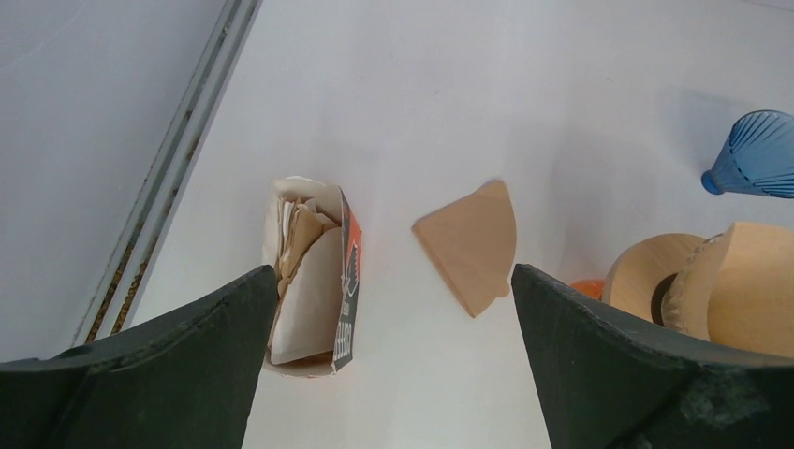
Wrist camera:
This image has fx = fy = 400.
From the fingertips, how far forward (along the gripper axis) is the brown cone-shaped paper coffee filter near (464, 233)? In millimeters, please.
about 188mm
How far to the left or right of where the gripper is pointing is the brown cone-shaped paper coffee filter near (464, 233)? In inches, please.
right: 2.9in
